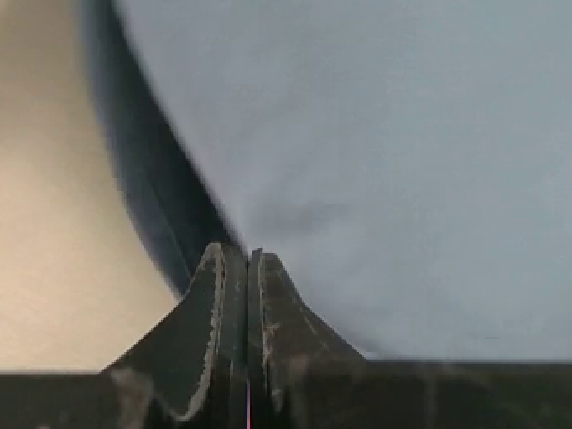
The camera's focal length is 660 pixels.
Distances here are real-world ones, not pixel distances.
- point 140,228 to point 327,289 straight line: 0.12 metres
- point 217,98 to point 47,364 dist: 0.15 metres
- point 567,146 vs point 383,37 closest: point 383,37
